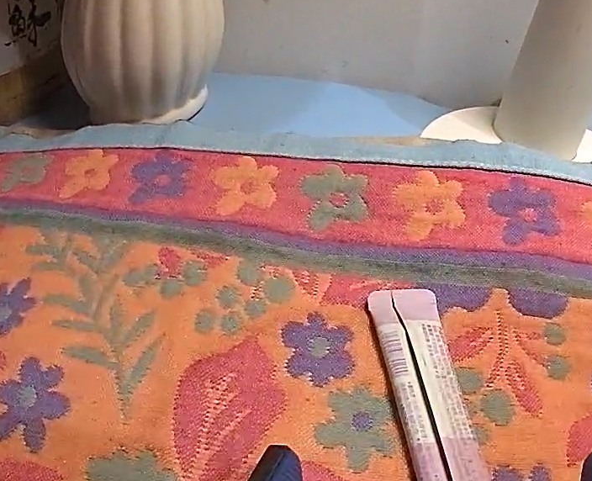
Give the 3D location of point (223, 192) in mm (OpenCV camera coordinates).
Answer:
(-30, -20, 213)

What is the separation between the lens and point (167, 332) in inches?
6.74

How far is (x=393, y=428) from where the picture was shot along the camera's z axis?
0.147 metres

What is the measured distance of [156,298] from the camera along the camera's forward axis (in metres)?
0.181

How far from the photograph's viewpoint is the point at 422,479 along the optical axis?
130 mm

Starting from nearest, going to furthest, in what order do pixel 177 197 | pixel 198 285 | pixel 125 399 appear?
pixel 125 399
pixel 198 285
pixel 177 197

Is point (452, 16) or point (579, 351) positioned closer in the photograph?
point (579, 351)

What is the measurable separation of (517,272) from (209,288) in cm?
11.3

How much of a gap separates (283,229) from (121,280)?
6.5cm

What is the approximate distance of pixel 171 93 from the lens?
272mm

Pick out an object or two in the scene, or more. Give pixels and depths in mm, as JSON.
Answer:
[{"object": "floral towel", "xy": [94, 359], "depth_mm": 163}]

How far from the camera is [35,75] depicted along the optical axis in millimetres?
304

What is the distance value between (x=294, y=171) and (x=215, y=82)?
156 millimetres

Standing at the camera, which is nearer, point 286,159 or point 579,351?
point 579,351

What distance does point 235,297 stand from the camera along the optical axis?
182 millimetres

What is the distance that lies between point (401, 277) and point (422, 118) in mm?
157

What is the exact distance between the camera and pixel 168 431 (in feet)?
0.475

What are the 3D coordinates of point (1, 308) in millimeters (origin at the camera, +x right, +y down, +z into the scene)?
(-116, 20, 176)
